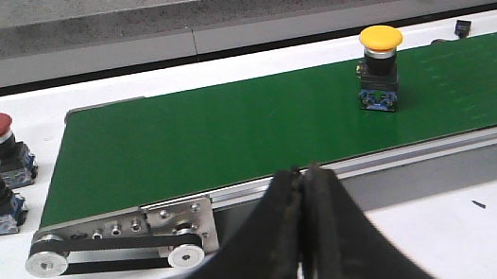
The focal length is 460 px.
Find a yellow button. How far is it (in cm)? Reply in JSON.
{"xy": [379, 38], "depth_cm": 41.3}
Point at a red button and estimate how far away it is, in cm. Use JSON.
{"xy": [5, 119], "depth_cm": 45.8}
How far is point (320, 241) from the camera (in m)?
0.08
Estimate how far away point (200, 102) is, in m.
0.47
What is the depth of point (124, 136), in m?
0.43
